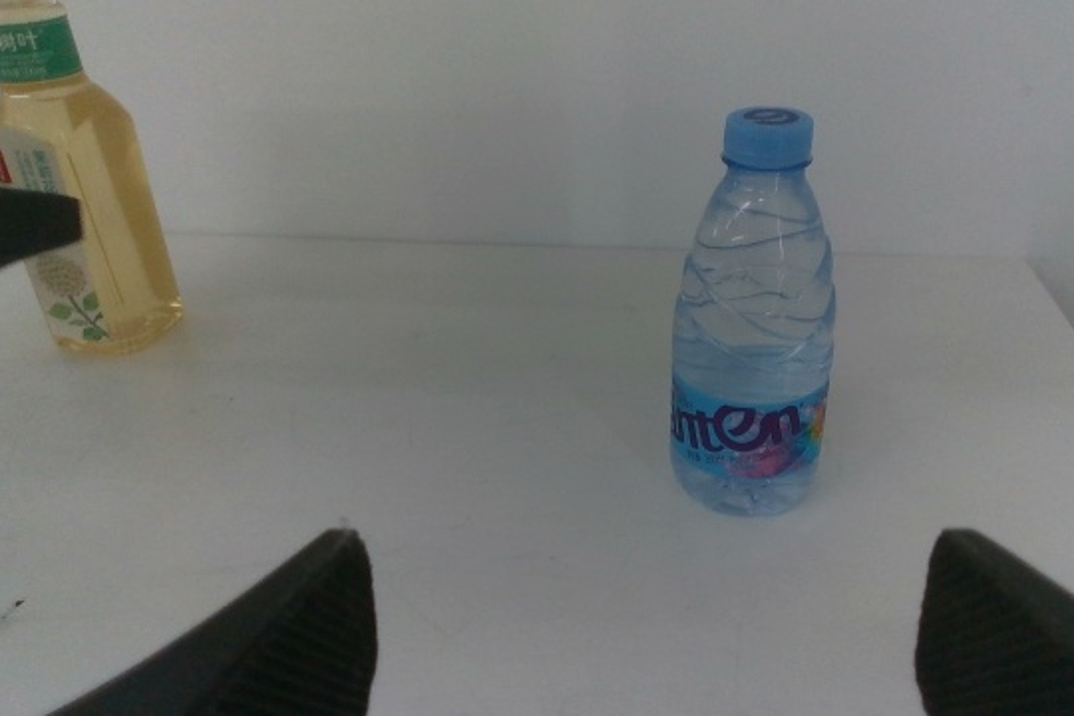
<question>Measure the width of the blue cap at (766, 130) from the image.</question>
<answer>3.0 centimetres</answer>
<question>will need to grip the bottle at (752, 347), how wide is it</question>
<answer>6.1 centimetres</answer>
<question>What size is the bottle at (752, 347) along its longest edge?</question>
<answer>16.5 centimetres</answer>
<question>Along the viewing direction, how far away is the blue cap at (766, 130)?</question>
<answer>31.2 centimetres</answer>
